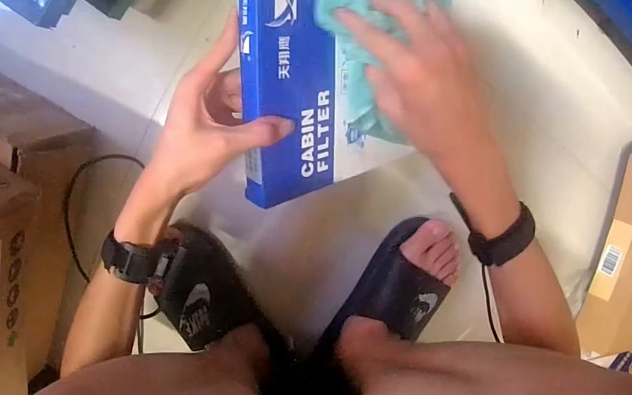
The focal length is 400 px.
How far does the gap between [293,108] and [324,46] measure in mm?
63

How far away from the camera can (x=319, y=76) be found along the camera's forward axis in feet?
1.120

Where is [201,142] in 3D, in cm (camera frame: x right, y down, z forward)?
(-8.9, -4.2, 29.7)

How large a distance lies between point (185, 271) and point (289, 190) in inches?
9.57

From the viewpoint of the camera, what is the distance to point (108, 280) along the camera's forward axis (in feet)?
1.008

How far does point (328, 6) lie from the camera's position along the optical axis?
0.302 metres

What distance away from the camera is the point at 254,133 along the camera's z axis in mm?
303

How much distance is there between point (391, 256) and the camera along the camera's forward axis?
513mm

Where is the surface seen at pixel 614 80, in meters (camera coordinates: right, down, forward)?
(0.487, -0.188, 0.494)

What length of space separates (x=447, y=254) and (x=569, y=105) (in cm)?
30.6

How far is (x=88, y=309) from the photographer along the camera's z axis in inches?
12.25

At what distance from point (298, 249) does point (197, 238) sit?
13.9 cm

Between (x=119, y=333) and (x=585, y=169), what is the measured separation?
2.254 ft

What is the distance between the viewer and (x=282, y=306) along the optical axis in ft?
1.816

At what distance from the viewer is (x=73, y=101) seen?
0.461m

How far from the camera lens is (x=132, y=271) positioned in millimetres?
318

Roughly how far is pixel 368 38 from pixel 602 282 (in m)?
0.576

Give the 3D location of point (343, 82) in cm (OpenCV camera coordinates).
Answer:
(2.5, -10.8, 35.9)
